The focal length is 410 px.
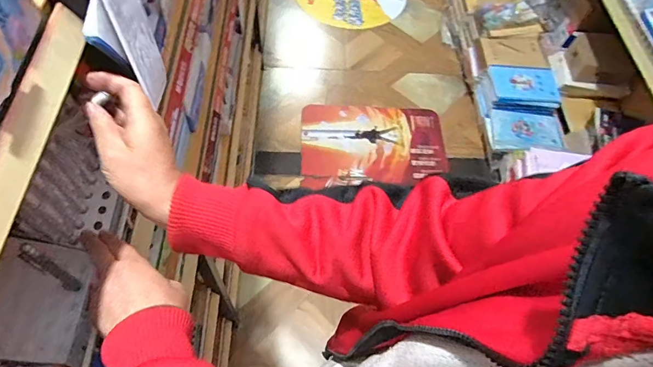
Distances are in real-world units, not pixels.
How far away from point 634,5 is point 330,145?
104.9 cm

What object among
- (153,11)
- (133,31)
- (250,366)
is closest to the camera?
(133,31)

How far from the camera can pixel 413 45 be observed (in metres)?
2.017

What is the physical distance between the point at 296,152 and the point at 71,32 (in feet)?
4.266

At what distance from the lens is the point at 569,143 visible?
151.3 cm

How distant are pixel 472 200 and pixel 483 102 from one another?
1441 millimetres

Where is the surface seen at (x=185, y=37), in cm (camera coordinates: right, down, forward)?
(-23.5, -24.1, 69.8)

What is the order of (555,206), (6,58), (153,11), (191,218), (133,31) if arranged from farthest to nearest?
(153,11) > (133,31) > (191,218) > (6,58) > (555,206)

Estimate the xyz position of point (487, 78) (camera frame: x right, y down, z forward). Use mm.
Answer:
(637, -413, 1671)

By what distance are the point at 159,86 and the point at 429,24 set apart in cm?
190.0

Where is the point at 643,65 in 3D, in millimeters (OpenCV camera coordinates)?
(870, -323, 1170)

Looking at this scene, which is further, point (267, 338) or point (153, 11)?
point (267, 338)

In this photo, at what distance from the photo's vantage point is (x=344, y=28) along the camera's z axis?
2.057 metres

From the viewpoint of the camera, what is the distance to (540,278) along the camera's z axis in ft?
0.719

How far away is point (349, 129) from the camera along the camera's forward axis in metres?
1.734

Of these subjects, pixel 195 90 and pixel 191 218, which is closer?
pixel 191 218

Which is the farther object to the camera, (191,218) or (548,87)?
(548,87)

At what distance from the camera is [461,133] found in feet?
5.595

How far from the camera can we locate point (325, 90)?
1.854m

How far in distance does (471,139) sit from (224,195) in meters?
1.501

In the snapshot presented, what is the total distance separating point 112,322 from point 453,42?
6.405 ft

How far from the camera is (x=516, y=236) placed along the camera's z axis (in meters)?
0.245

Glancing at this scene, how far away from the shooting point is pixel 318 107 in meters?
1.783
